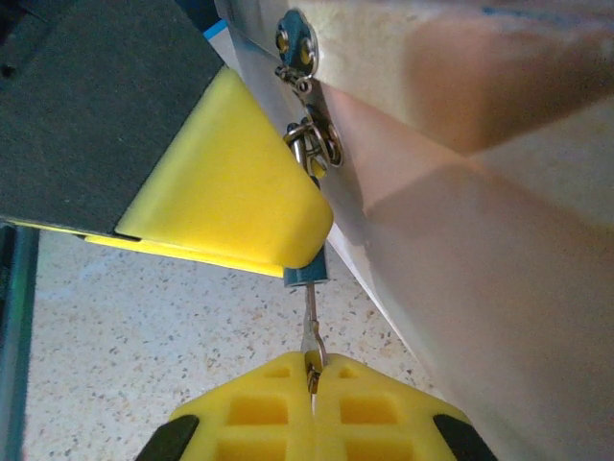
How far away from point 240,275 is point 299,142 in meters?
0.154

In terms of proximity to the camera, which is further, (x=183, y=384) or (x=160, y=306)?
(x=160, y=306)

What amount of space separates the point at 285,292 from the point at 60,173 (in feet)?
0.515

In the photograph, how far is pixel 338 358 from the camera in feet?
0.283

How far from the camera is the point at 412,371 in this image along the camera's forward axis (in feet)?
0.517

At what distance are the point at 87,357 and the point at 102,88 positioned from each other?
240mm

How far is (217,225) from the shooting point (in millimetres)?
68

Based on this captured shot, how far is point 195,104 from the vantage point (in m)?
0.064

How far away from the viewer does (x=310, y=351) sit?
89 mm

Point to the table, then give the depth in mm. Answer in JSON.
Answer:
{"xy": [115, 327], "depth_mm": 253}

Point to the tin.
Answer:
(499, 211)

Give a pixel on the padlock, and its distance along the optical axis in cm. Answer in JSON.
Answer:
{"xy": [307, 276], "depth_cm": 8.4}

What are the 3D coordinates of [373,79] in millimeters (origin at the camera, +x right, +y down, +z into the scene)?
(10, -25, 60)

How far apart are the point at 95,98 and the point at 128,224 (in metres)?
0.022

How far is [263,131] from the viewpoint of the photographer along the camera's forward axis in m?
0.069

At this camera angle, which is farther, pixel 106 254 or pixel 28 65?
pixel 106 254

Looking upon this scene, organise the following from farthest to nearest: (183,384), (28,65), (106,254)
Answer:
(106,254) → (183,384) → (28,65)

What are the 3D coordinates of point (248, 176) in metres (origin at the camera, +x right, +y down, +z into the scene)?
(-0.011, -0.011, 0.069)

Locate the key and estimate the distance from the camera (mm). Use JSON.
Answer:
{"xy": [311, 331], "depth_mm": 90}

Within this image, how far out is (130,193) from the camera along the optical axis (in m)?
0.062

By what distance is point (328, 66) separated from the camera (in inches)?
2.82
